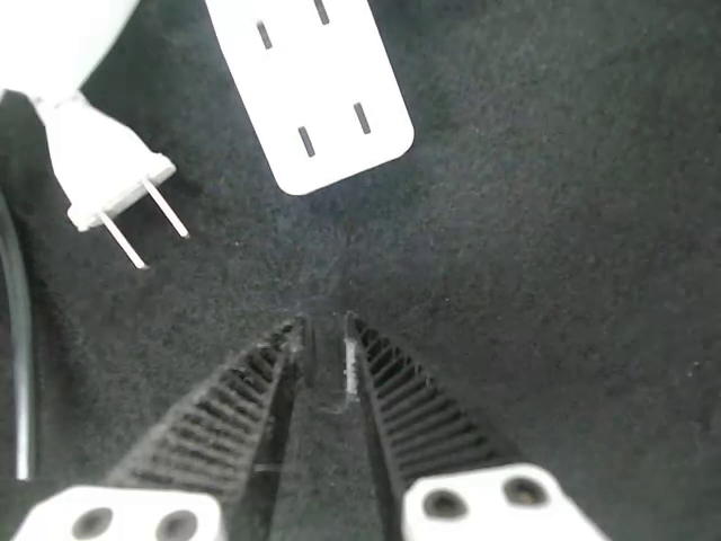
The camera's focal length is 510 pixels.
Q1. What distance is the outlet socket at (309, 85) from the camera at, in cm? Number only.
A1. 10.4

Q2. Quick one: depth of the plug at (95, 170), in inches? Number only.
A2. 4.4

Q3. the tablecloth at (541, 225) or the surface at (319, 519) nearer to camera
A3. tablecloth at (541, 225)

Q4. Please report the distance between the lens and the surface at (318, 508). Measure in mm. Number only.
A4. 148

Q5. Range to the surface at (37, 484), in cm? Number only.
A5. 14.4

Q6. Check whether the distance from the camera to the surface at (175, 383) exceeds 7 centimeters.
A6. yes

